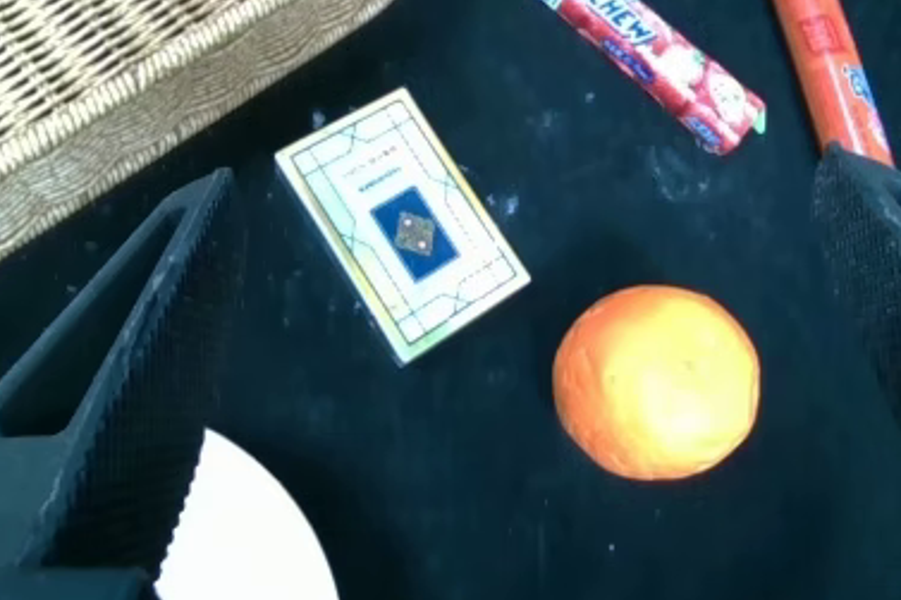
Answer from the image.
### Let's figure out how wide the orange seen at (x=658, y=371) is. Give it in centimetres. Tell me briefly.
Looks like 7.0 cm.

